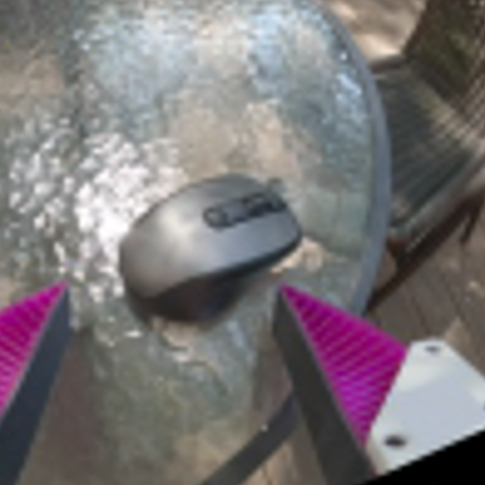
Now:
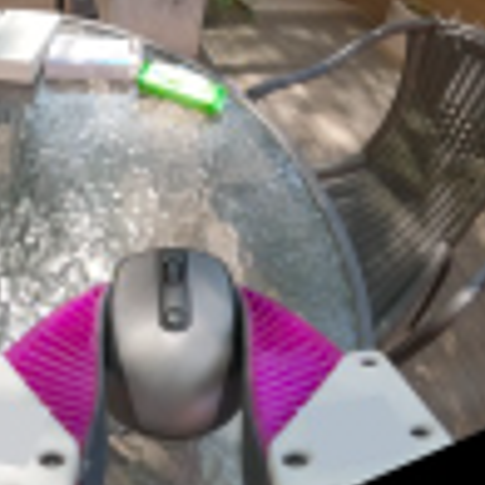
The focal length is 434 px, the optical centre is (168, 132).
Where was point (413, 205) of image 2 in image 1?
[454, 101]
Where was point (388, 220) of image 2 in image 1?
[430, 113]
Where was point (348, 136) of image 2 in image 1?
[395, 49]
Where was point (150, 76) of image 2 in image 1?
out of view
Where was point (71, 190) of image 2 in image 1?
[103, 20]
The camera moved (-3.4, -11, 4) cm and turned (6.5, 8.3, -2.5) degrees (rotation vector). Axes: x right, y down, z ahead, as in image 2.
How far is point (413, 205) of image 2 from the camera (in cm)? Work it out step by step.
Match in image 1: (454, 101)
Lens distortion: too large to triangulate
Depth: about 85.1 cm
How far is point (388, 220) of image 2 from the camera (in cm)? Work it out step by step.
Match in image 1: (430, 113)
Lens distortion: too large to triangulate
Depth: about 83.0 cm
